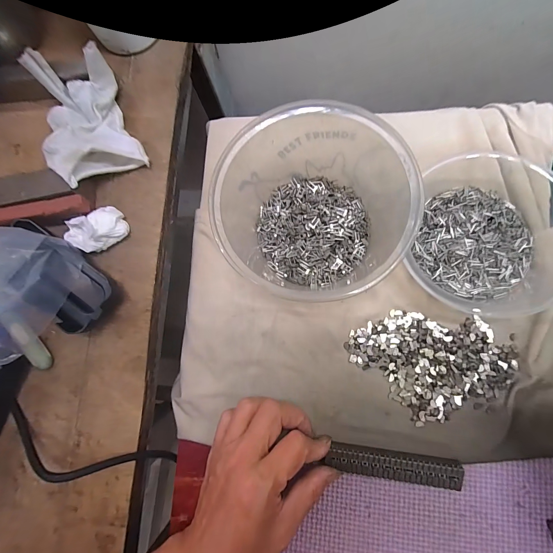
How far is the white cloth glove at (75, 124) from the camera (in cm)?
25.4
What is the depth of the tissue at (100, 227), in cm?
24.6
